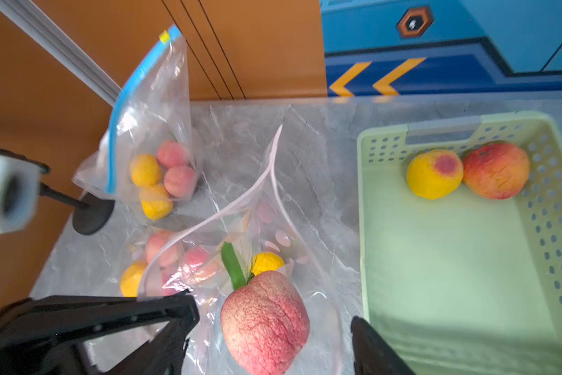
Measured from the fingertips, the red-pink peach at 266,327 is 6.4 cm away.
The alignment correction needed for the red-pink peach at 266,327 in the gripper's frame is 0.2 cm to the left and 5.1 cm down.
